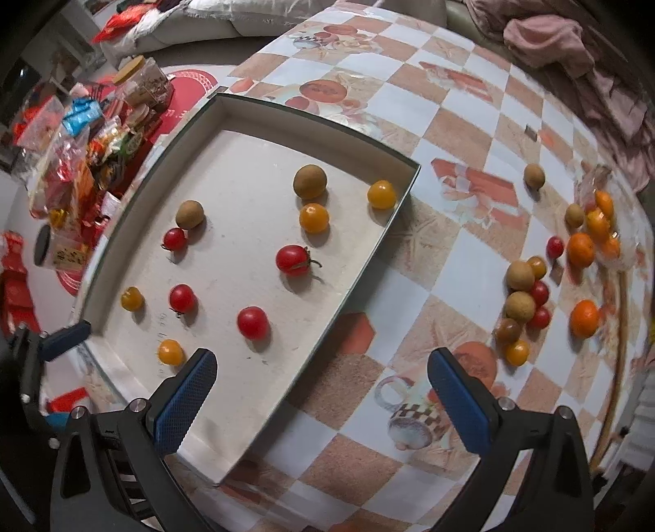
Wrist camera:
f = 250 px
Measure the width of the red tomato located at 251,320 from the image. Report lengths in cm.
2.1 cm

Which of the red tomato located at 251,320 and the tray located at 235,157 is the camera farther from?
the tray

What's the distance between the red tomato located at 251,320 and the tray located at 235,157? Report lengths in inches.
5.9 in

